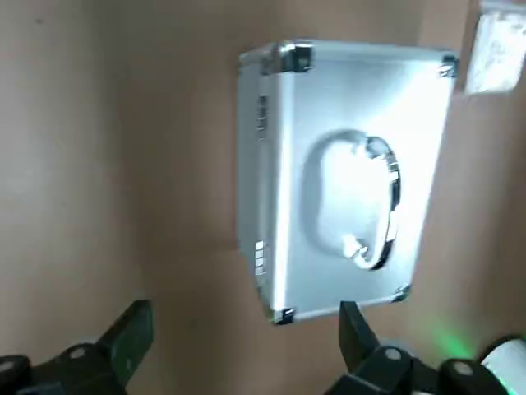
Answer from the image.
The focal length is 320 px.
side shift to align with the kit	7.4 cm right
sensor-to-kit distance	26.5 cm
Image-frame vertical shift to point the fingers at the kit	up
